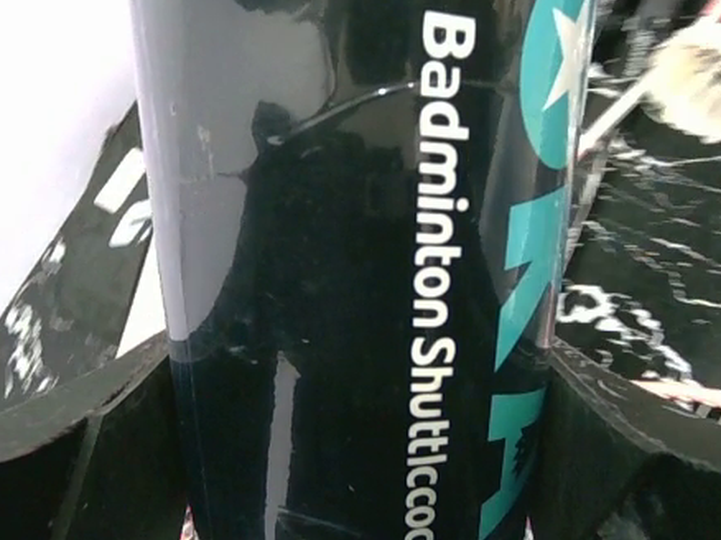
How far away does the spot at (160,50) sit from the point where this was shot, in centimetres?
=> 7.7 centimetres
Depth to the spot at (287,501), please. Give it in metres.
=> 0.094 metres
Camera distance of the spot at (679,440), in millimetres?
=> 78 millimetres
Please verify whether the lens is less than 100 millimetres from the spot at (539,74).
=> yes
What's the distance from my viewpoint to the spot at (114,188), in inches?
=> 24.6 inches
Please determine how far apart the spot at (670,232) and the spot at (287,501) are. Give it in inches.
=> 12.4 inches
